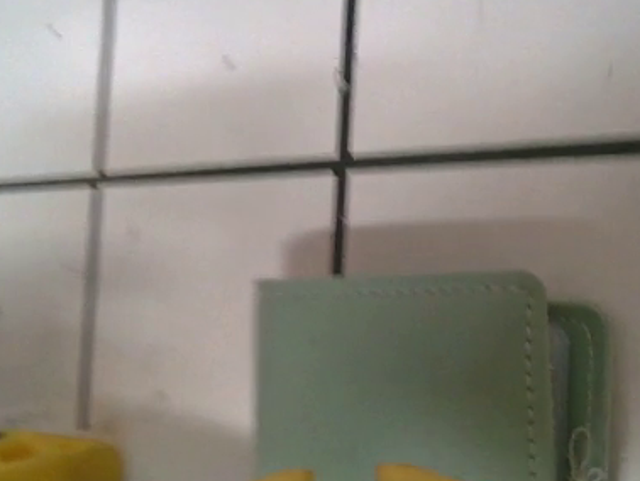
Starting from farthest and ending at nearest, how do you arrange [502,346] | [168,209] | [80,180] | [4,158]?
1. [4,158]
2. [80,180]
3. [168,209]
4. [502,346]

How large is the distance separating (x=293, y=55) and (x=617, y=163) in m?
0.089

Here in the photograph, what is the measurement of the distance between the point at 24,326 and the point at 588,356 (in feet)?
0.657

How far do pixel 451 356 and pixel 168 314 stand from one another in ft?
0.332

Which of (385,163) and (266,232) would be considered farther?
(266,232)

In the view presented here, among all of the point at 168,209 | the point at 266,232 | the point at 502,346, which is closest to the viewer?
the point at 502,346

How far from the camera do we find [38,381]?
0.239m

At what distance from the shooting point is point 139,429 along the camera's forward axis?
20.5cm

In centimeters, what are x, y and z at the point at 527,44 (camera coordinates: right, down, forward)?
(4.4, -4.1, 14.1)

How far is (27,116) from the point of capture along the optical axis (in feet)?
0.837

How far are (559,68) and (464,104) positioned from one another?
21 mm

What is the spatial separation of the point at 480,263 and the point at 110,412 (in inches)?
5.24

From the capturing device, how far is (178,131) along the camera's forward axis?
8.01 inches

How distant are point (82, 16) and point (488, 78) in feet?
0.521

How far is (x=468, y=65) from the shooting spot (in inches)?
5.83

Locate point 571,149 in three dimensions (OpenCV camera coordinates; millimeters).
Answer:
(50, -18, 133)

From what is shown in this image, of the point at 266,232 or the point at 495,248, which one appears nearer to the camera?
the point at 495,248

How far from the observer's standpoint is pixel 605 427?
0.125 meters

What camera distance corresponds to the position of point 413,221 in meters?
0.153

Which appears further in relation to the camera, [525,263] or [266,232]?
[266,232]

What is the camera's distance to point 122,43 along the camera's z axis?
223 mm

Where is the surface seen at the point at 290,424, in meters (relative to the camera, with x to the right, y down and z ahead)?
(-0.007, 0.041, 0.149)

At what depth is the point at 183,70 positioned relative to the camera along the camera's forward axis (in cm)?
20.4
